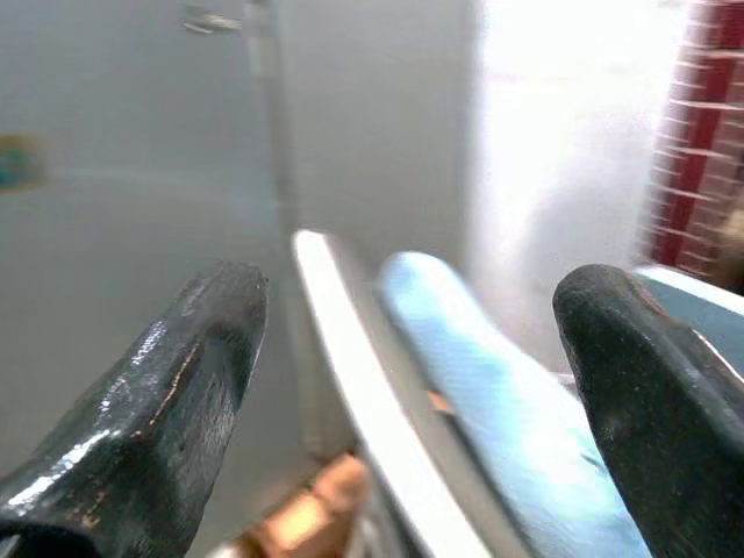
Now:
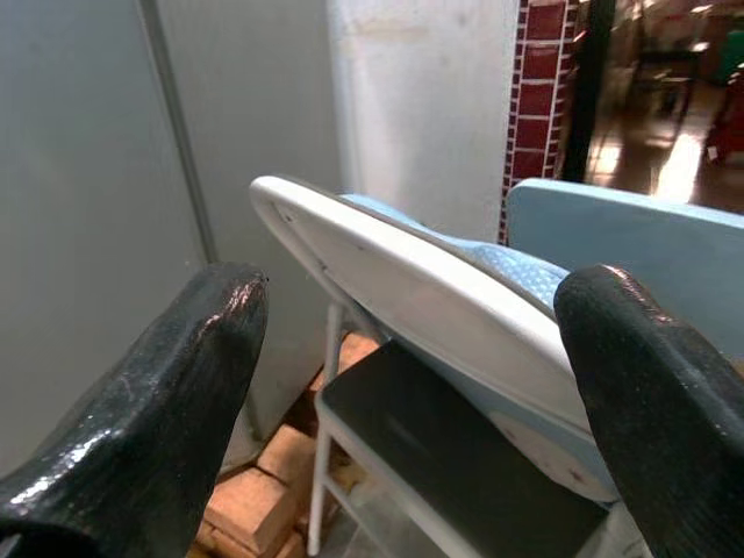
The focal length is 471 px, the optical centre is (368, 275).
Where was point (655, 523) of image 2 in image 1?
on the gripper
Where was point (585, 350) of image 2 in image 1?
on the gripper
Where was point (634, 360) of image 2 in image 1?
on the gripper
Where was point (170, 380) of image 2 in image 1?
on the gripper
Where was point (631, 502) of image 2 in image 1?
on the gripper
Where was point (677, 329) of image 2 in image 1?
on the gripper
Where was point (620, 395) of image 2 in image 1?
on the gripper
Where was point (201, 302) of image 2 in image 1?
on the gripper
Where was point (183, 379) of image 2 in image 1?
on the gripper
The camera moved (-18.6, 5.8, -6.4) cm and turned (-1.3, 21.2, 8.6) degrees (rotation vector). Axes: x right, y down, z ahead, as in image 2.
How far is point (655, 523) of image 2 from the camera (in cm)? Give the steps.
Match in image 1: it moves with the camera, so can't triangulate
Depth ~ 7.3 cm
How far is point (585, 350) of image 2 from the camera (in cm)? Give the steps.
Match in image 1: it moves with the camera, so can't triangulate
Depth ~ 8.9 cm
